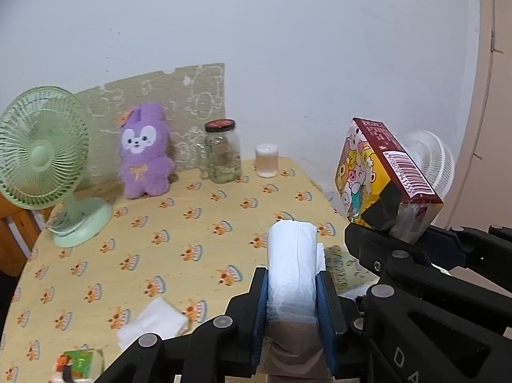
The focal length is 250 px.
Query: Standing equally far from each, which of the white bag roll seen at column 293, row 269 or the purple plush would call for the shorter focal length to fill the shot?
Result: the purple plush
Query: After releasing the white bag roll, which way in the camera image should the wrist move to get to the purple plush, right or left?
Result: left
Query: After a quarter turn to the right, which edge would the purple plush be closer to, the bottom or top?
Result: top
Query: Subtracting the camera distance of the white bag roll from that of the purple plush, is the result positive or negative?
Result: positive
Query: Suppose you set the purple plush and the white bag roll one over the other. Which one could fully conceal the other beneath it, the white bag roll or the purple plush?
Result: the purple plush
